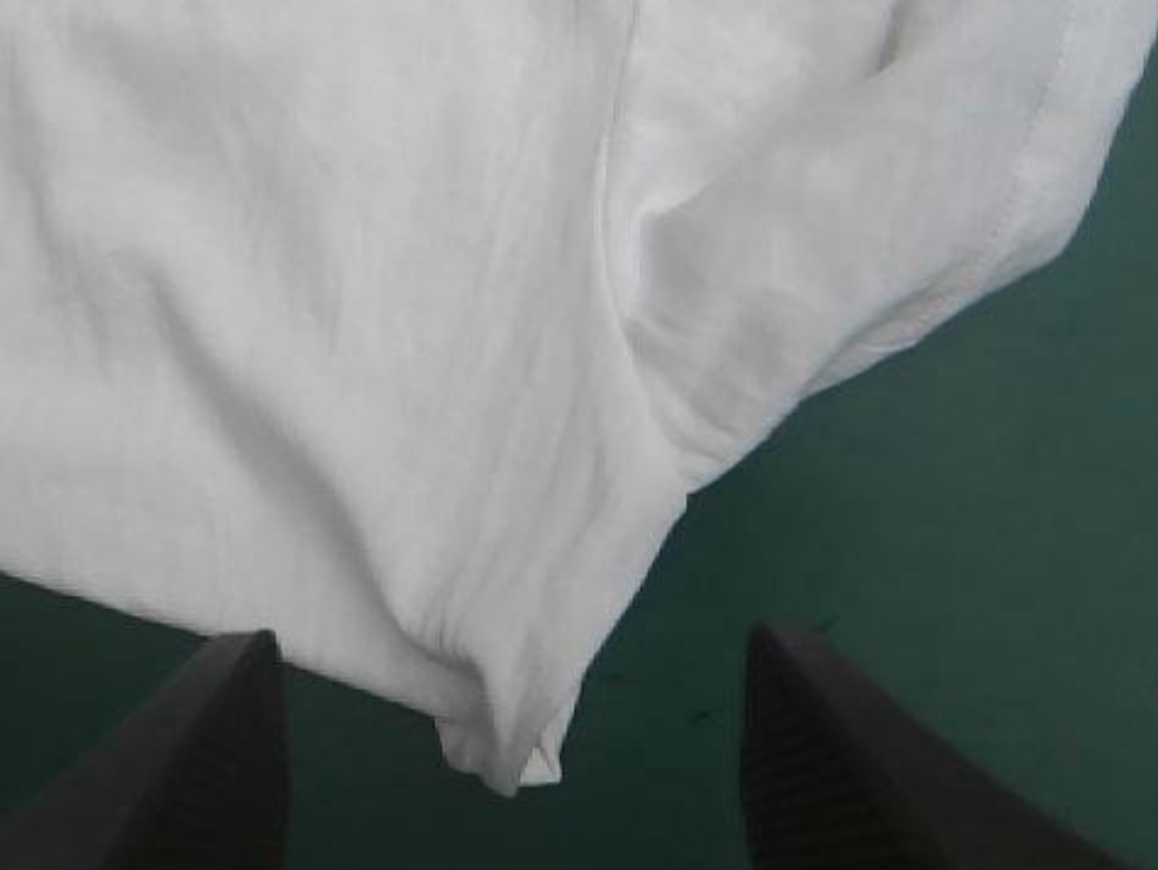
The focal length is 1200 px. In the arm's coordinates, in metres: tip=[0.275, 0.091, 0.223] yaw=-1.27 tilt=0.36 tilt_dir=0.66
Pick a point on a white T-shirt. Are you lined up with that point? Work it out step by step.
White T-shirt: pixel (306, 252)
Going straight down, the gripper lands at: (575, 532)
Offset right in the image: about -0.059 m
Offset up in the image: about 0.059 m
Image right, in the arm's axes = (cos(yaw), sin(yaw)) = (cos(-1.27), sin(-1.27)) = (0.296, -0.955)
Image up, in the arm's axes = (-sin(yaw), cos(yaw)) = (0.955, 0.296)
Move = offset right * image right + offset up * image up = -0.059 * (0.296, -0.955) + 0.059 * (0.955, 0.296) = (0.039, 0.074) m
Goal = tip + move = (0.275, 0.091) + (0.039, 0.074) = (0.314, 0.165) m
Length of the move = sqrt(0.039^2 + 0.074^2) = 0.084 m
Lined up (within 0.02 m)? 0.084 >= 0.02, so no
